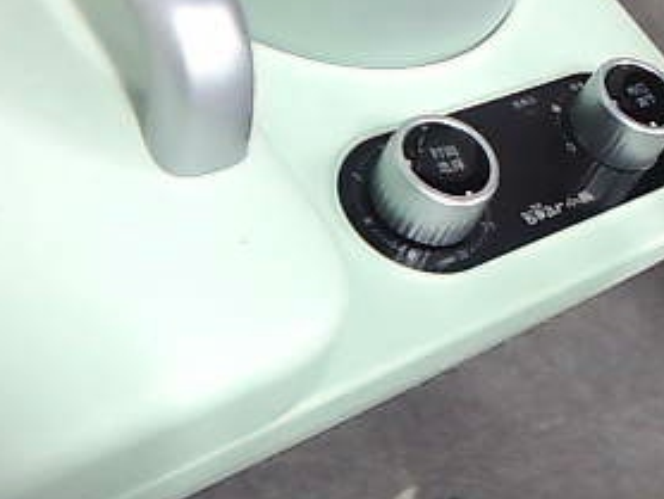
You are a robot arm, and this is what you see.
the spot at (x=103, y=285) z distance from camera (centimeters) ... 23.5
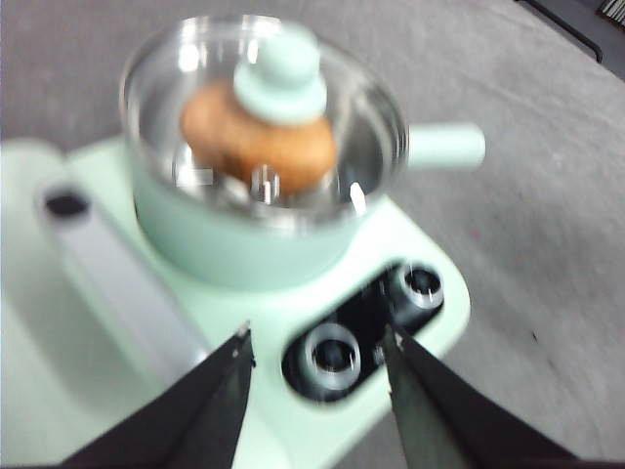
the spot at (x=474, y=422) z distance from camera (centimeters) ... 7.5
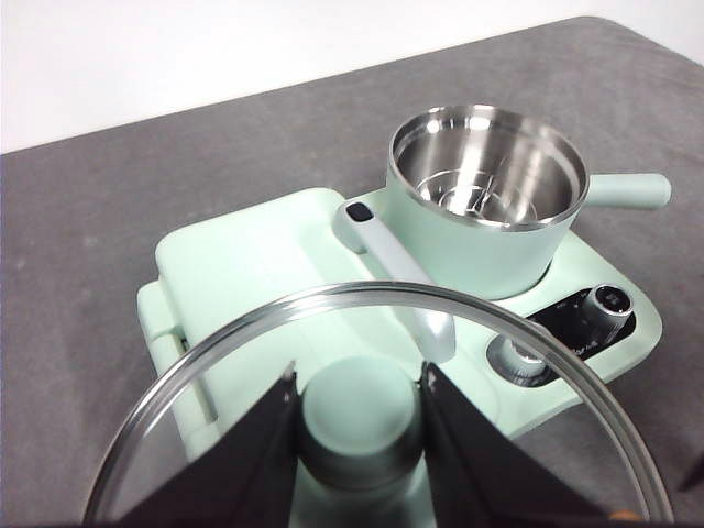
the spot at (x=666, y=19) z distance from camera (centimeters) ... 110.5
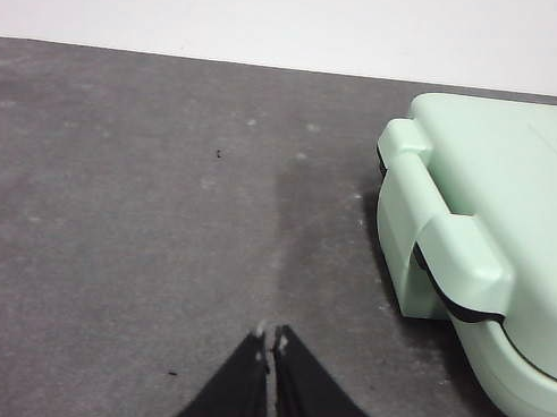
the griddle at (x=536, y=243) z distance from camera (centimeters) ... 22.7
